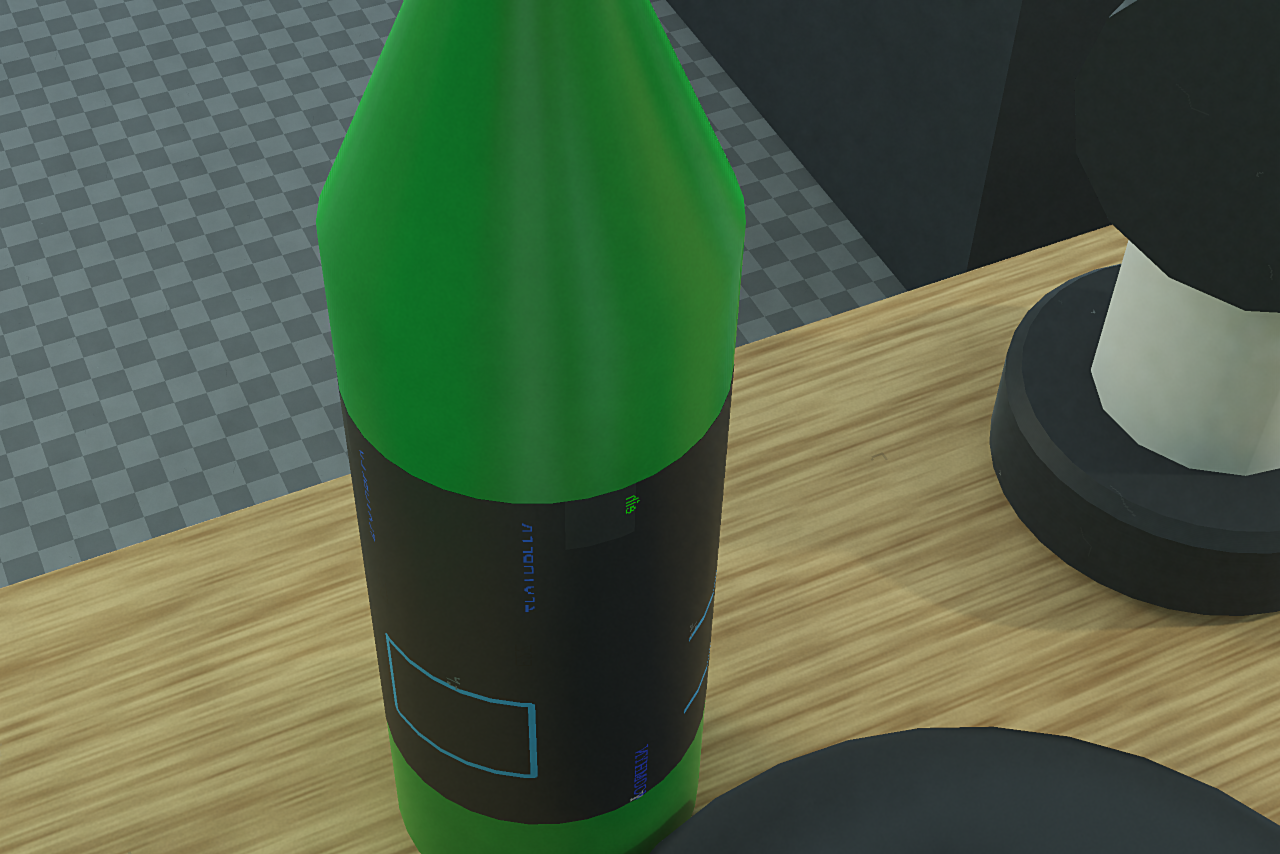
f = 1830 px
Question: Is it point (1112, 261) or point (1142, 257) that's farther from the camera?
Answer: point (1112, 261)

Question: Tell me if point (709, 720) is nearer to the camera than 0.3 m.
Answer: nope

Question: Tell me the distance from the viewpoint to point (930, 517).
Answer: 0.521 m

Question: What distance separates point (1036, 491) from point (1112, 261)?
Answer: 0.126 m

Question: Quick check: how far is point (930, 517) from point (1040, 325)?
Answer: 0.064 m

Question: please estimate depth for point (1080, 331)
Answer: 0.523 m

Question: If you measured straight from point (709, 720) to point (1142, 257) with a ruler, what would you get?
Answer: 0.163 m

